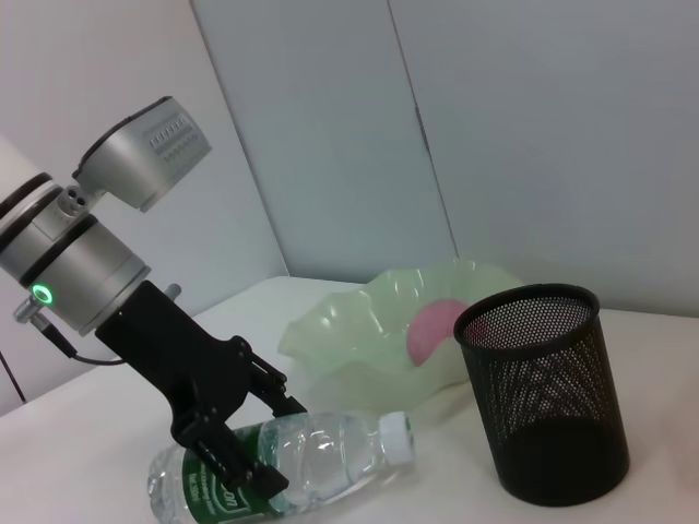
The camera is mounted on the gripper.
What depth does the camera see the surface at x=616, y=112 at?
Approx. 50.6 cm.
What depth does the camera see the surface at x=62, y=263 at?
Approx. 36.6 cm.
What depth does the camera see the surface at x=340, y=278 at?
Approx. 92.9 cm.
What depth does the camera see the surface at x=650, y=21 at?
Approx. 45.9 cm.
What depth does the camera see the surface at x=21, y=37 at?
Approx. 79.3 cm.
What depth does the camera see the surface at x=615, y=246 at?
Approx. 55.9 cm.
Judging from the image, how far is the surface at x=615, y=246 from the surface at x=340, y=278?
Approx. 44.3 cm.
